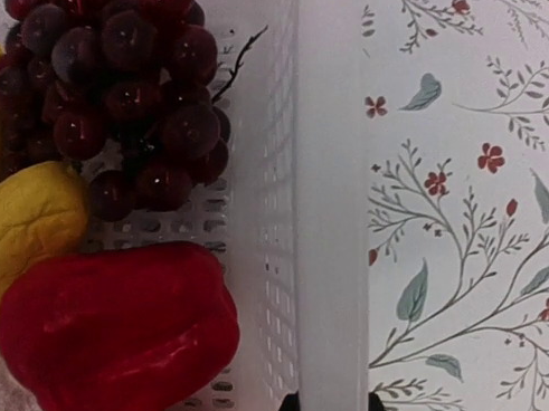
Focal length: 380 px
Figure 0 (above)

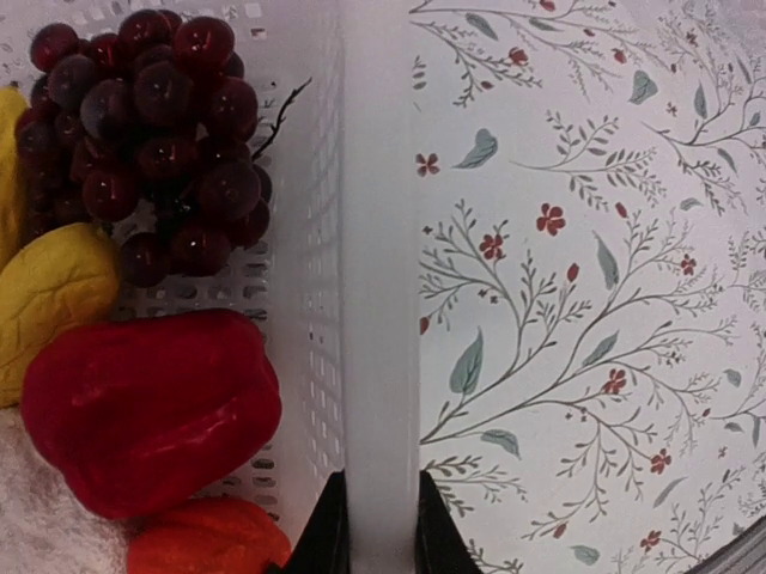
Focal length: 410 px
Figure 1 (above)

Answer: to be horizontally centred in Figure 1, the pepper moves right.
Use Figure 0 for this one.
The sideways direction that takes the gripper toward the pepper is left.
